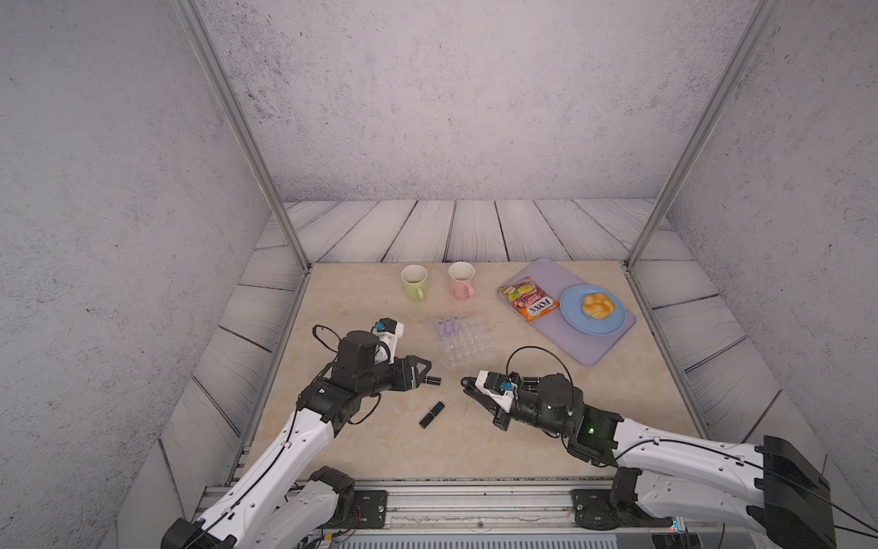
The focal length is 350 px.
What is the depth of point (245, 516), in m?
0.415
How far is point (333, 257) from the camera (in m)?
1.262
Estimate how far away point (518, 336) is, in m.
1.045
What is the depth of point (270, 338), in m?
1.049
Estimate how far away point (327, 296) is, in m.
1.146
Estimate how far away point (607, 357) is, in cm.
98.7
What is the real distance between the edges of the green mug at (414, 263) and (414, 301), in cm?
12.5
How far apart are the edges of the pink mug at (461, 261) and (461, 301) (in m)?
0.128
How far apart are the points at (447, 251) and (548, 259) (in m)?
0.364
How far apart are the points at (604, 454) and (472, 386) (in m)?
0.254
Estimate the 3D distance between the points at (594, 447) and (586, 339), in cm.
50.6
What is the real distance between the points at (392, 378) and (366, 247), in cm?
65.9
